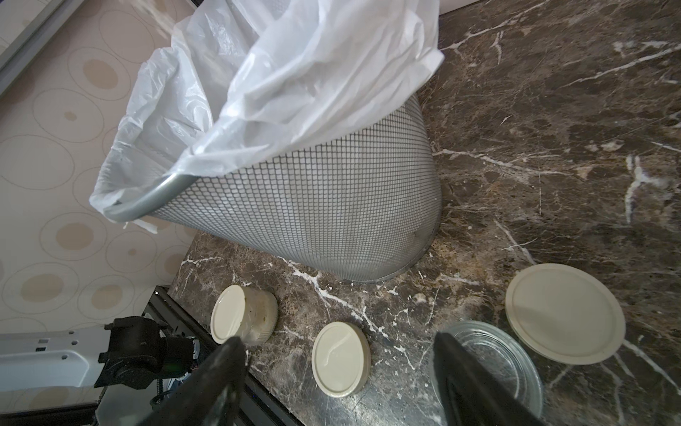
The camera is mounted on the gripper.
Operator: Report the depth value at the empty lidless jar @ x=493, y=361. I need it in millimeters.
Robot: 234 millimeters
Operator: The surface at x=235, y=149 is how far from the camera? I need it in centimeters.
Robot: 9.4 centimeters
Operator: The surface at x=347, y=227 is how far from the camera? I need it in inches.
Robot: 7.9 inches
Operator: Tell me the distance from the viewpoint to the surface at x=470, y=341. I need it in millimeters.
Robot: 248 millimeters
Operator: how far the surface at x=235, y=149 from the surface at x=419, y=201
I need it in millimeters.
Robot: 202 millimeters
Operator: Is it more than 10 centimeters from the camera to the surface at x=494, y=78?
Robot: Yes
